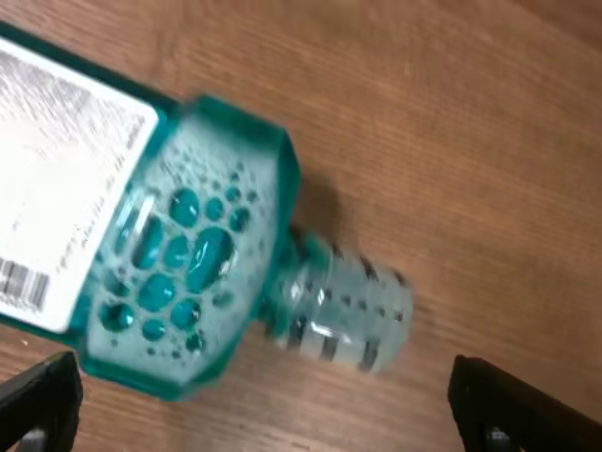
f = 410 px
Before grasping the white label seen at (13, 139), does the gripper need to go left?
yes
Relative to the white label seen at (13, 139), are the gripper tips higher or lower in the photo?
lower
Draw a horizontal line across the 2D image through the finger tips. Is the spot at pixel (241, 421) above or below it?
below
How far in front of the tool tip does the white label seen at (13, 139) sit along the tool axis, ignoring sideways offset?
1.2 centimetres
